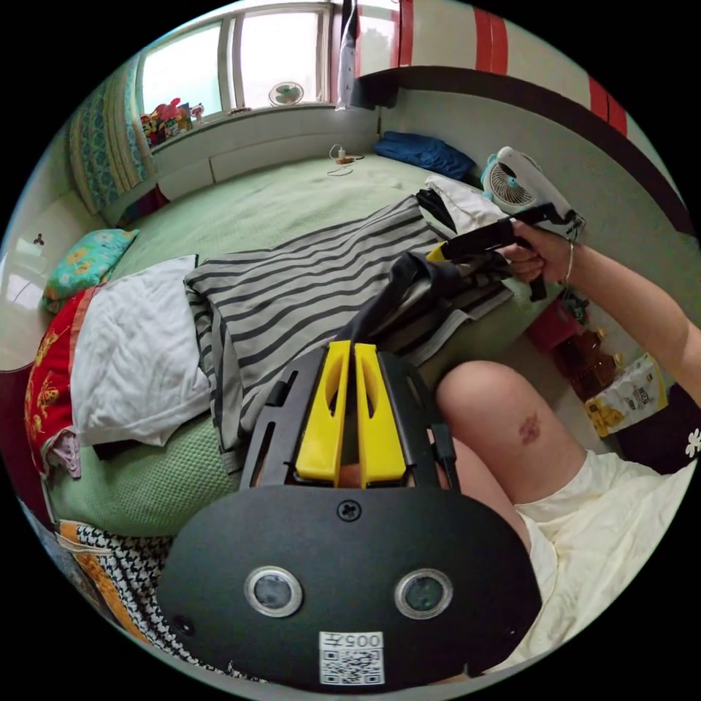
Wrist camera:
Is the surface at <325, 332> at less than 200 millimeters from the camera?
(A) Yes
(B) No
(B)

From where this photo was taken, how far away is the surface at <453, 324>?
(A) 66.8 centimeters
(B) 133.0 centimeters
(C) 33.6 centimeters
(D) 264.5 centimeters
(C)

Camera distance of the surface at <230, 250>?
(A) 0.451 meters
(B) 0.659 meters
(A)

